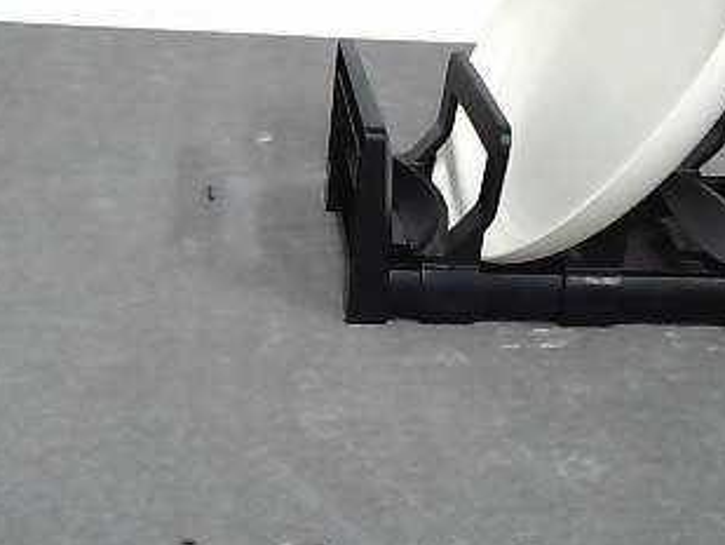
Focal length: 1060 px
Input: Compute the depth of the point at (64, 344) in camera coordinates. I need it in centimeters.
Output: Looking through the camera, the point at (64, 344) is about 39.2 cm away.
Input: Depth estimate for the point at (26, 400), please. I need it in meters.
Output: The camera sees the point at (26, 400) at a depth of 0.358 m.
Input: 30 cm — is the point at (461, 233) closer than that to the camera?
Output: No
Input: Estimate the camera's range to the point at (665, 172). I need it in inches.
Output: Looking through the camera, the point at (665, 172) is about 15.1 in away.
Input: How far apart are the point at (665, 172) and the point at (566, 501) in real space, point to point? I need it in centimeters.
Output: The point at (566, 501) lies at a distance from the point at (665, 172) of about 12.2 cm.
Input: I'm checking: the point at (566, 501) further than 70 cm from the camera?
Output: No
